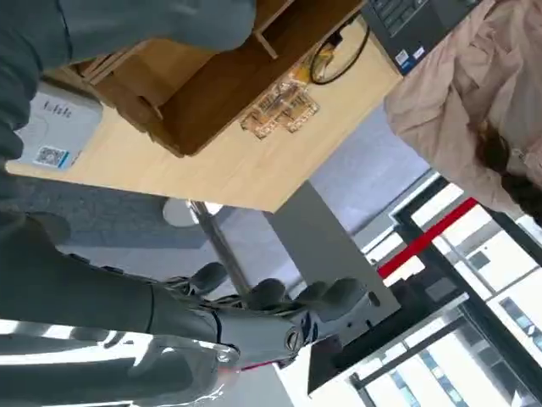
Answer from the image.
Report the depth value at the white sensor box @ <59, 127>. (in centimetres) 31.7 centimetres.
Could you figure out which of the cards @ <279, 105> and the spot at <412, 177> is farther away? The spot at <412, 177>.
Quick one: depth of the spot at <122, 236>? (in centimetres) 173.2 centimetres.
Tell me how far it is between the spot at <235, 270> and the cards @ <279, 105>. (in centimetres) 115.6 centimetres.
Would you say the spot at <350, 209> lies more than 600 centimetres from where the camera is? No.
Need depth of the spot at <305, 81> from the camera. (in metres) 0.469 metres.
